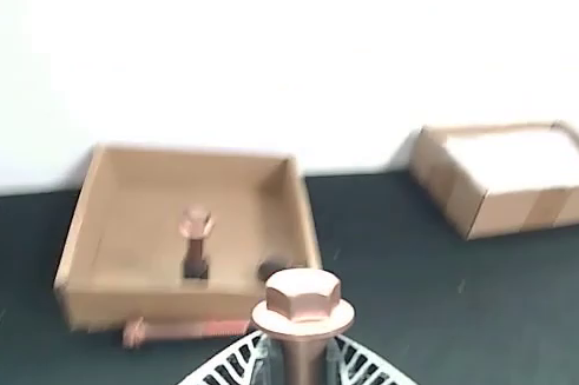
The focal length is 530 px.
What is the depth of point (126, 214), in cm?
55.2
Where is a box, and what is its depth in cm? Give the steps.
Location: (120, 266)
Endpoints: (67, 238), (315, 238)
Span in the image = 315 − 67 = 248 px
Real span ≈ 20.8 cm
Distance = focal length × real span / span in the image = 530 × 20.8 / 248 = 44.5 cm
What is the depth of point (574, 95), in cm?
72.5
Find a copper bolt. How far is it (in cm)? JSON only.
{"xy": [303, 312], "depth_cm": 12.3}
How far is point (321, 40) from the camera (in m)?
0.564
